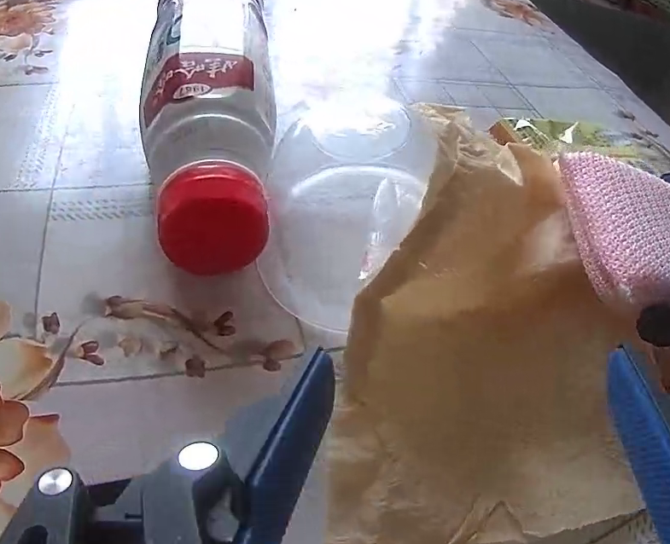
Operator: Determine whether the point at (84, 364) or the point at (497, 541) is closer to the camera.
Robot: the point at (497, 541)
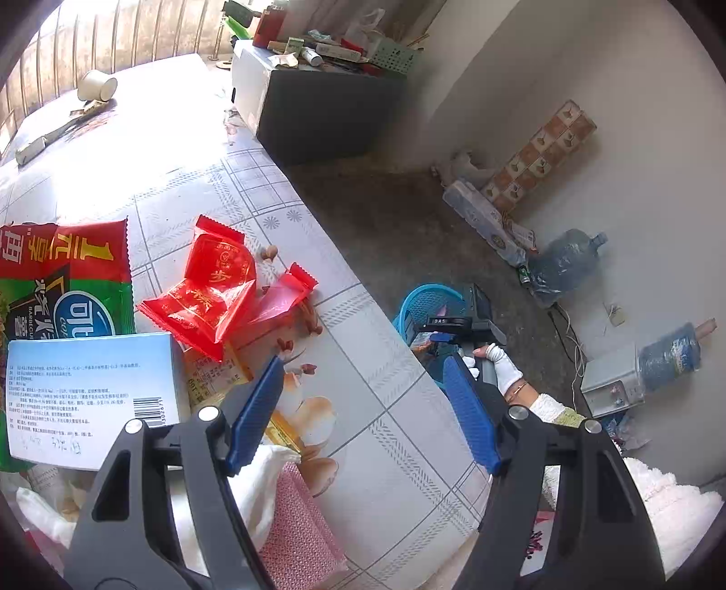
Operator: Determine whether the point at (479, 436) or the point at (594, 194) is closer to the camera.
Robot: the point at (479, 436)
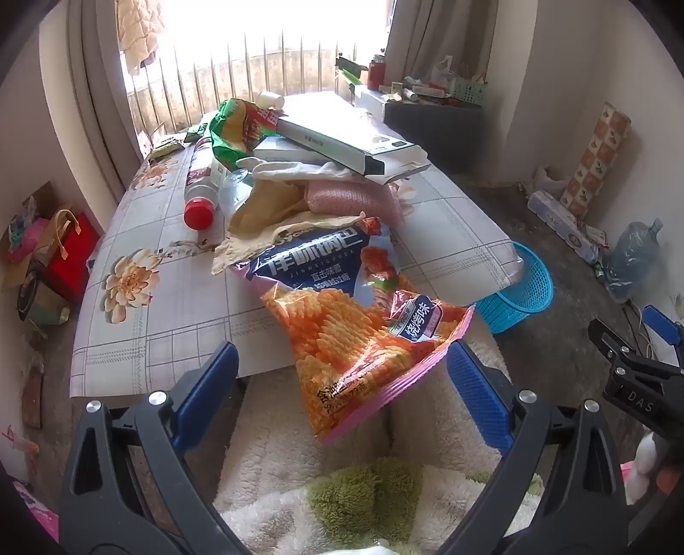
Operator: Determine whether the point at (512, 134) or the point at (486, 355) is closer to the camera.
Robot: the point at (486, 355)
